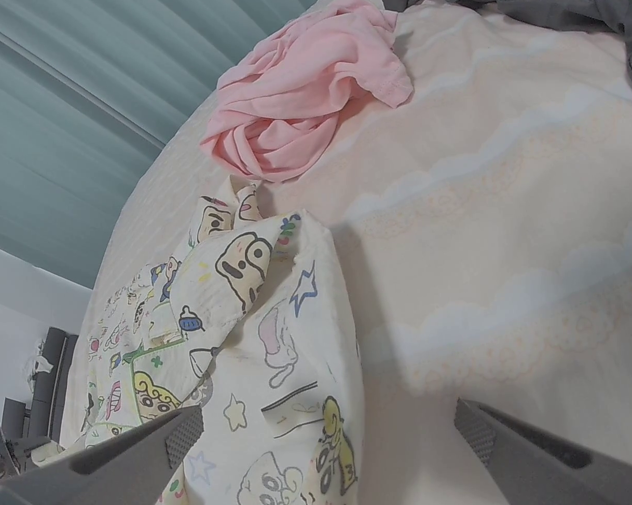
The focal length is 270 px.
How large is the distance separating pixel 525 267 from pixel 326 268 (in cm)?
8.0

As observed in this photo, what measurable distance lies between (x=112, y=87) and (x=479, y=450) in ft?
5.40

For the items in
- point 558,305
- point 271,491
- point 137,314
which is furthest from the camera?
point 137,314

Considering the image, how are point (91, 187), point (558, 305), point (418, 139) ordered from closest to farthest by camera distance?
point (558, 305), point (418, 139), point (91, 187)

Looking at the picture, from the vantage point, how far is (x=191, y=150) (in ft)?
1.95

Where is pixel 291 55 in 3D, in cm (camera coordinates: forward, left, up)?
(19.2, 2.0, 16.1)

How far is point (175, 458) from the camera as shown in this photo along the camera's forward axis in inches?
2.66

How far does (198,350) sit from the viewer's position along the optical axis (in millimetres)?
158

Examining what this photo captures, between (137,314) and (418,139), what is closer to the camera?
(418,139)

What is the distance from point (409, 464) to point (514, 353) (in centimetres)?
5.5

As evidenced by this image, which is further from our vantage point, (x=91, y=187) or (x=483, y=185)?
(x=91, y=187)

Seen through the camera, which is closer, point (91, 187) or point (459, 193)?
point (459, 193)

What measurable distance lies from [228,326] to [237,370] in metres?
0.03

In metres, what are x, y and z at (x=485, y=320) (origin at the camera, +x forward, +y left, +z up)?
(0.086, -0.063, -0.024)

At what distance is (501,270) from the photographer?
0.09 m

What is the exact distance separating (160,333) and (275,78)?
24.1 centimetres

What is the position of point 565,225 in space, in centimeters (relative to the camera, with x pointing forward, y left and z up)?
(8.0, -9.6, 1.2)

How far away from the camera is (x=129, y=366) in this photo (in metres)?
0.16

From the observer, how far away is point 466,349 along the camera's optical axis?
0.09 metres

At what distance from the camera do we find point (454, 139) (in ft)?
0.44

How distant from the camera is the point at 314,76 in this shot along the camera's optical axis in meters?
0.18

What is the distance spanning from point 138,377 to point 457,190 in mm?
227

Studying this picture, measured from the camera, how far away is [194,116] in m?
0.92
